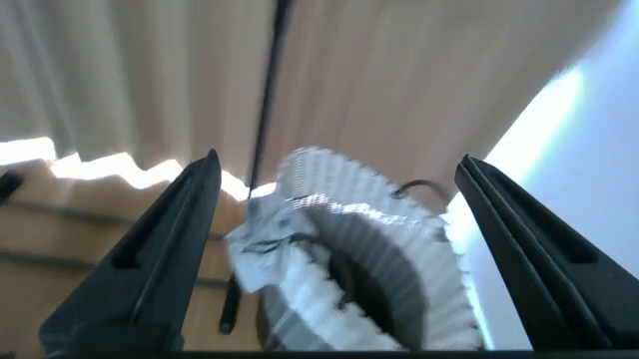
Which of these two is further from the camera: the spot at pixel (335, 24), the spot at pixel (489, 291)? the spot at pixel (489, 291)
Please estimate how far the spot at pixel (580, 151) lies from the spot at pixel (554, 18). 355 millimetres
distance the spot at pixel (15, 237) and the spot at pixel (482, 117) 1405 millimetres
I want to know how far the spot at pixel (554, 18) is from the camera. 819 millimetres
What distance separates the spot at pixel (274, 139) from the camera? 1078 millimetres
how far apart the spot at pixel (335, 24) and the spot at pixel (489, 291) 888 millimetres
